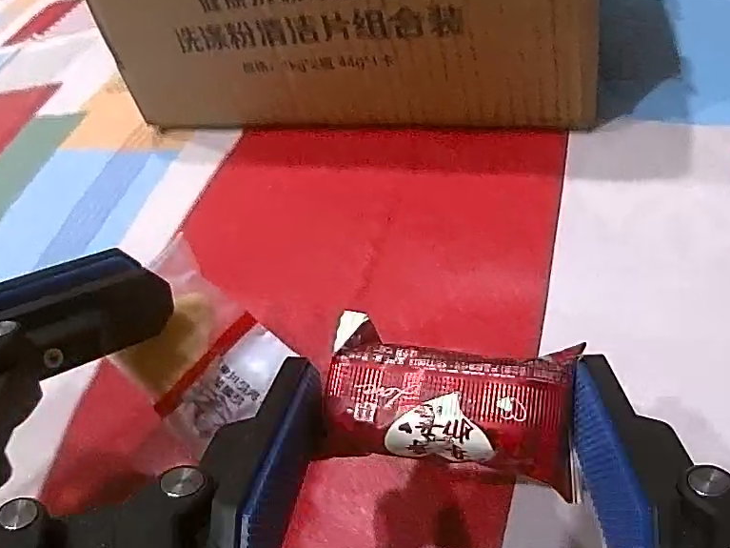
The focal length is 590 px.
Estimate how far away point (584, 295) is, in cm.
18.6
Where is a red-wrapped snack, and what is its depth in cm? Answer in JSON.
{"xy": [389, 397], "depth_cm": 10.9}
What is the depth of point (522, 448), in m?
0.102
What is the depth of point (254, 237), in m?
0.228
